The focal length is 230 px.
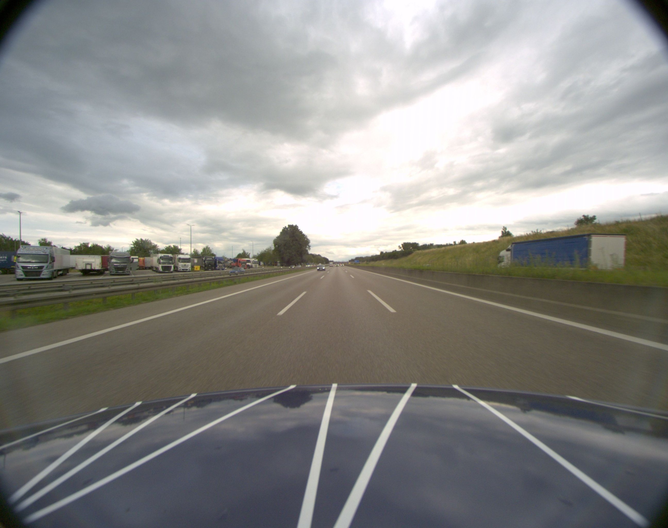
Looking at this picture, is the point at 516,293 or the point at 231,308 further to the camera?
the point at 231,308

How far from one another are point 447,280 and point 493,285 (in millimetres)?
3860

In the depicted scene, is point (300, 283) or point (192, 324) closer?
point (192, 324)

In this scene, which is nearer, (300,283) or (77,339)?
(77,339)

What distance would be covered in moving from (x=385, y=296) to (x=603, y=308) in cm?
718

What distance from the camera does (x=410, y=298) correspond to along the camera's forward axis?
10.6m

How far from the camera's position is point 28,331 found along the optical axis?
655 centimetres

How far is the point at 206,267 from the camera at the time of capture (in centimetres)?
6239

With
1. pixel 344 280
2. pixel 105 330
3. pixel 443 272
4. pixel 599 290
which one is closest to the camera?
pixel 599 290

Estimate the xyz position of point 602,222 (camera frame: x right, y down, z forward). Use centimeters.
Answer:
(4554, -755, 3997)

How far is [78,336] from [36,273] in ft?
109

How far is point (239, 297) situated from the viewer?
1258cm

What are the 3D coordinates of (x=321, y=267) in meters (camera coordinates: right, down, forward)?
(-3.20, 0.23, 55.00)

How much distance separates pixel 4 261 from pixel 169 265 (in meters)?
24.5

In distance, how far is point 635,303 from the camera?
480 cm

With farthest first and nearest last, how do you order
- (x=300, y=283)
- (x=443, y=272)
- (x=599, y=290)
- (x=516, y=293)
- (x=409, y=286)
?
(x=300, y=283), (x=409, y=286), (x=443, y=272), (x=516, y=293), (x=599, y=290)

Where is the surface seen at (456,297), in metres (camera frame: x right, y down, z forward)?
(5.46, 1.38, 10.55)

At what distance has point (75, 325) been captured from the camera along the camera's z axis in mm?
7203

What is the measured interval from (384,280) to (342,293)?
28.2 ft

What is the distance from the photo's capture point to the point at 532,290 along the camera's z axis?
7316 millimetres

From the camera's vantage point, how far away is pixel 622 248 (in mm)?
15659

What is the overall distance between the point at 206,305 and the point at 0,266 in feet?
195

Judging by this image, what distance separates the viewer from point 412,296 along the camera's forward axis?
1120 cm
